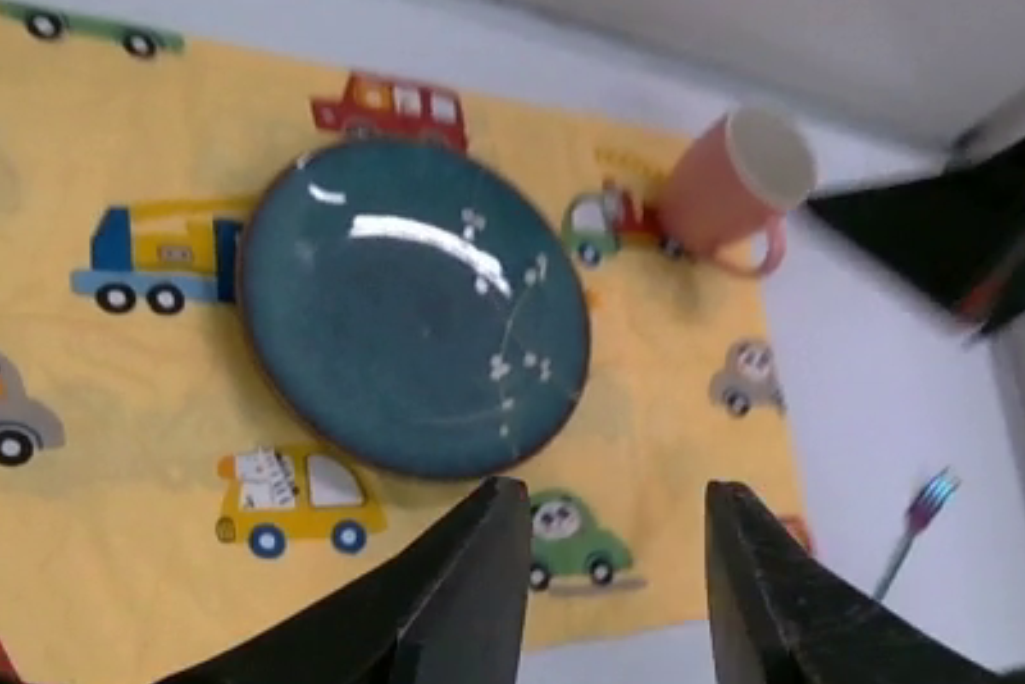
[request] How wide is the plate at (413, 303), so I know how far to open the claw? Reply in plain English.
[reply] 20.8 cm or so.
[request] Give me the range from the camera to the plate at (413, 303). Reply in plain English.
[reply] Depth: 59.2 cm.
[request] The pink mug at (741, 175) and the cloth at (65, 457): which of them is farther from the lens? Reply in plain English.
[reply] The pink mug is the farther one.
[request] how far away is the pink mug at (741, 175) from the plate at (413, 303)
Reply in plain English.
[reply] About 22.7 cm.
